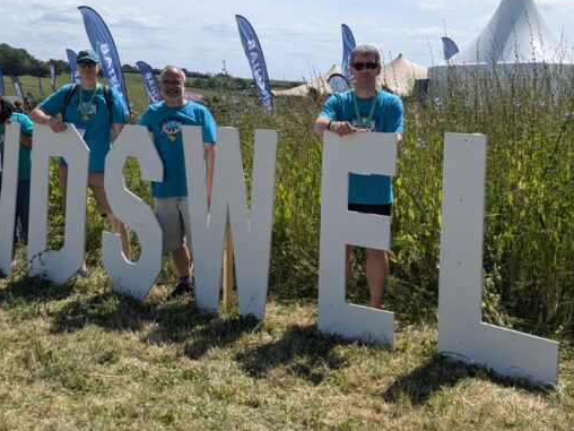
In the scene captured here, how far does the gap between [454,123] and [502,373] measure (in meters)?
2.51

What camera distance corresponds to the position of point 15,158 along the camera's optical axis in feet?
19.7

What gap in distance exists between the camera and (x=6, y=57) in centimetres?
4464

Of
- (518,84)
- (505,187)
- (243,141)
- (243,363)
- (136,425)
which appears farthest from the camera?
(243,141)

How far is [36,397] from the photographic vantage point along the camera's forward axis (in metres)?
3.73

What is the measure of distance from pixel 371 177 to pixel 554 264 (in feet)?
3.71

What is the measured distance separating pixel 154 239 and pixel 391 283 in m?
1.58

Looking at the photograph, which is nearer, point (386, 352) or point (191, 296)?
point (386, 352)

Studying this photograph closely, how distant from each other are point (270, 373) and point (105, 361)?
89 centimetres

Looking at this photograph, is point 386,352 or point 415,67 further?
point 415,67

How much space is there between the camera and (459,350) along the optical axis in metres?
4.19

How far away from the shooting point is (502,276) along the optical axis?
4831mm

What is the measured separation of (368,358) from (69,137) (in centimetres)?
277

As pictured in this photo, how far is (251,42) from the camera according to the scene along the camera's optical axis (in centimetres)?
1843

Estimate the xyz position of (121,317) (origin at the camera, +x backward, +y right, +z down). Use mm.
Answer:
(-4933, -1033, 629)

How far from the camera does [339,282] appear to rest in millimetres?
4557

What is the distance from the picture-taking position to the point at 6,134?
19.9ft

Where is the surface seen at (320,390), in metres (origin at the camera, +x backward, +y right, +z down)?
(-3.86, 0.15, 0.83)

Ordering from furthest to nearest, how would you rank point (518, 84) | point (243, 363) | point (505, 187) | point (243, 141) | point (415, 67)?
point (415, 67)
point (243, 141)
point (518, 84)
point (505, 187)
point (243, 363)

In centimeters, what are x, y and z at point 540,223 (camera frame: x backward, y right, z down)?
(-475, 148, 4)

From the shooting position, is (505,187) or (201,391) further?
(505,187)

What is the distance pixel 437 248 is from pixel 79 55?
2.97 metres

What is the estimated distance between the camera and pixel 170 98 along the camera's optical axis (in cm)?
534
